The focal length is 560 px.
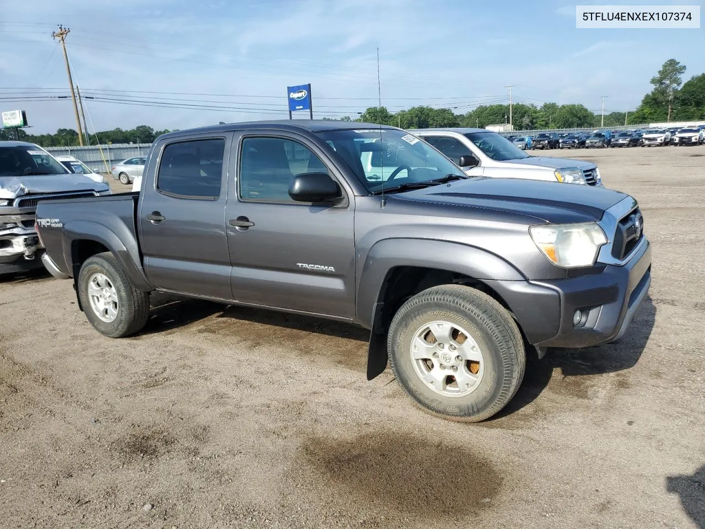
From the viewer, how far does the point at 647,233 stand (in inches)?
355

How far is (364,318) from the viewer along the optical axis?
12.7ft

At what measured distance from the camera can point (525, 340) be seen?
11.9ft

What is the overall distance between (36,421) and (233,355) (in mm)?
1538

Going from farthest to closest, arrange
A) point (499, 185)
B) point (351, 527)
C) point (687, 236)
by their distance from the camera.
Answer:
point (687, 236) > point (499, 185) > point (351, 527)

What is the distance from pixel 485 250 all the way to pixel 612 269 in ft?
2.48

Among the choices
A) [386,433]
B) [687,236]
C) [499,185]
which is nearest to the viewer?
[386,433]

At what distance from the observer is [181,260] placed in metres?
4.80

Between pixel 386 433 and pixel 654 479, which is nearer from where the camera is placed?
pixel 654 479

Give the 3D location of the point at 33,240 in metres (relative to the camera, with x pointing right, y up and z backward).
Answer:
(-4.42, 0.33, -7.81)

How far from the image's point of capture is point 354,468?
123 inches

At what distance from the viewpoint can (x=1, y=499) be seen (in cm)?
300

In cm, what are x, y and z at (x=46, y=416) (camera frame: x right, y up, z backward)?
(-213, -106, -393)

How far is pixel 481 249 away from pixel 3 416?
3463mm

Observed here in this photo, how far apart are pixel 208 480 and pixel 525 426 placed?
1.89 meters

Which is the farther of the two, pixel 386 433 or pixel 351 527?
pixel 386 433

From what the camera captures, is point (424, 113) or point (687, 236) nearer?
point (687, 236)

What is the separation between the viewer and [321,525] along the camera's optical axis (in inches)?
105

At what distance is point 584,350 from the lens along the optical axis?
14.8ft

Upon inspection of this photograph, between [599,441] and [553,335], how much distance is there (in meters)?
0.66

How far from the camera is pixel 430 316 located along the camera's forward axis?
3.49 m

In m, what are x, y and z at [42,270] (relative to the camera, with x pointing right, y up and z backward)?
(-4.94, -0.10, -9.01)

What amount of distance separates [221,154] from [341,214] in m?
1.33
